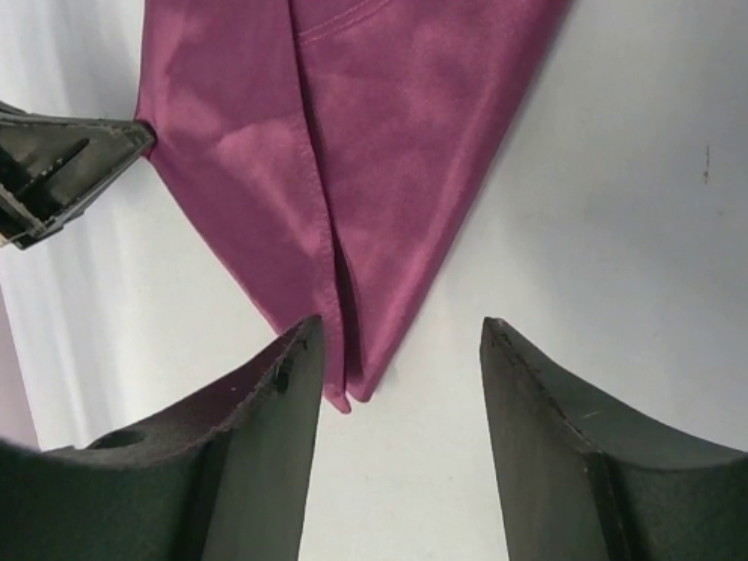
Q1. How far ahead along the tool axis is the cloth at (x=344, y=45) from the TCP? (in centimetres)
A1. 13.0 cm

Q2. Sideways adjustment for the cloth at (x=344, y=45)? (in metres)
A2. left by 0.023 m

